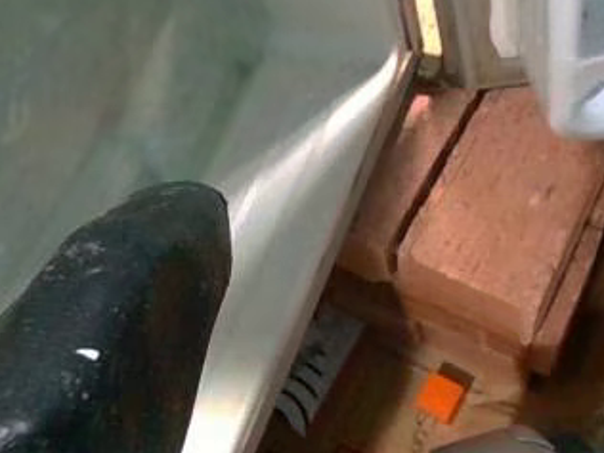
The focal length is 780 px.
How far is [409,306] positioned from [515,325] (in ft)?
0.312

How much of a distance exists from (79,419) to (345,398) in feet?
1.976

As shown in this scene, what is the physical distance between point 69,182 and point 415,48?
0.706 feet

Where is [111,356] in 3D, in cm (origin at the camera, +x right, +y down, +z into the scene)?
(-1.6, 1.1, 6.8)

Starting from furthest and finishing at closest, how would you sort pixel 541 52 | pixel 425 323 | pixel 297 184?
pixel 425 323, pixel 297 184, pixel 541 52

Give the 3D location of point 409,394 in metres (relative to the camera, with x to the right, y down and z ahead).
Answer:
(0.090, 0.139, 0.642)

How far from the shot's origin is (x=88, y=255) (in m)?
0.076

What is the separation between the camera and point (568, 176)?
471 mm

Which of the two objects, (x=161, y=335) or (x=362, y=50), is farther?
(x=362, y=50)

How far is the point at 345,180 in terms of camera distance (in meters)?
0.438

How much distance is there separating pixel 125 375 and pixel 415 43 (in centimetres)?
41.6

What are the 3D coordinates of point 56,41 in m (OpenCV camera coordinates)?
(-0.103, -0.079, 0.337)

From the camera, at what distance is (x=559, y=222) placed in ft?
1.514

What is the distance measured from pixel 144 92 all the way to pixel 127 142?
0.026 m

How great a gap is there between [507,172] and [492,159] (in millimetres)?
13

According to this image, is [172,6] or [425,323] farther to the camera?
[425,323]

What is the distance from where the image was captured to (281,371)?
16.19 inches

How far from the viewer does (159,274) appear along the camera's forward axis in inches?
3.02

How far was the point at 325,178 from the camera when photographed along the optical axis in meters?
0.440

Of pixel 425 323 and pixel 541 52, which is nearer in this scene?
pixel 541 52

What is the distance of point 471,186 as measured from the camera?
0.480 m

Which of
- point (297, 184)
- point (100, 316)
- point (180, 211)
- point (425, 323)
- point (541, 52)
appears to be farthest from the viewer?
point (425, 323)

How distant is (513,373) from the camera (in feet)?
1.884
